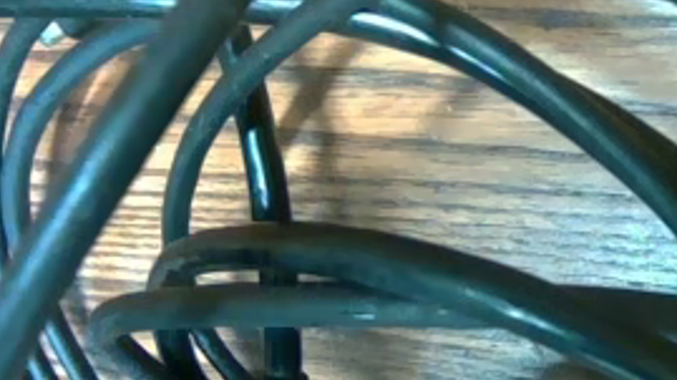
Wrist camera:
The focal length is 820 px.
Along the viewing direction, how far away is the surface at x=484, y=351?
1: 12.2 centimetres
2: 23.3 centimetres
1
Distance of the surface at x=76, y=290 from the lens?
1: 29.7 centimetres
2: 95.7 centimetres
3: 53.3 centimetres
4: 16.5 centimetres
4
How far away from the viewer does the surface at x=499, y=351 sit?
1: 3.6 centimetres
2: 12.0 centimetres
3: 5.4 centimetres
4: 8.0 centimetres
2
